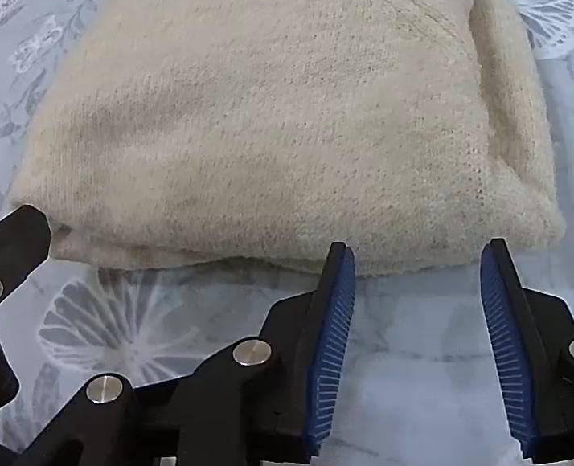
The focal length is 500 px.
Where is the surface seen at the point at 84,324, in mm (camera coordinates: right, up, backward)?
(-113, -54, -258)

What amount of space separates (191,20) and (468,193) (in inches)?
6.42

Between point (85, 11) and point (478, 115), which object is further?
point (85, 11)

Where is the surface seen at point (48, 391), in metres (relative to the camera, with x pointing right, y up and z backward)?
(-0.134, -0.091, -0.243)

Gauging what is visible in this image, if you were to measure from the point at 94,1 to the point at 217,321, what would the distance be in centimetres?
35.8

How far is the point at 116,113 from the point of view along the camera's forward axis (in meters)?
0.213

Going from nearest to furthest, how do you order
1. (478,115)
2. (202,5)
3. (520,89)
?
1. (478,115)
2. (520,89)
3. (202,5)

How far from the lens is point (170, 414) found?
8.2 cm

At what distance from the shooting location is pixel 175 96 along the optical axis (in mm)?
210

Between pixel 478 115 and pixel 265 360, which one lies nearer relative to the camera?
pixel 265 360

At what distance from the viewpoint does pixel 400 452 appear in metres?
0.184

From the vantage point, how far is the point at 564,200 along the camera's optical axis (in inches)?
8.03

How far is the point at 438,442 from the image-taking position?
181 millimetres

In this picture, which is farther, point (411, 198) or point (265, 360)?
point (411, 198)

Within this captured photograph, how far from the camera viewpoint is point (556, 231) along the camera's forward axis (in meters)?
0.160

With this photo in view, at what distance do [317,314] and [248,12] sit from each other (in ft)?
0.592

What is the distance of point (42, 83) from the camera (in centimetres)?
38.4

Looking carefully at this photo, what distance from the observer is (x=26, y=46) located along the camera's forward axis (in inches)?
16.93

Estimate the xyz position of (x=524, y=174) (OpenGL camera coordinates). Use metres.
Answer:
(0.086, 0.020, -0.167)

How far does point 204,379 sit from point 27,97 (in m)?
0.392

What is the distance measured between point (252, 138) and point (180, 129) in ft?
0.116

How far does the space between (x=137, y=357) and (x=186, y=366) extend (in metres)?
0.030

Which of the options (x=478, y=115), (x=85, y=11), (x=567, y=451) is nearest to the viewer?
(x=567, y=451)
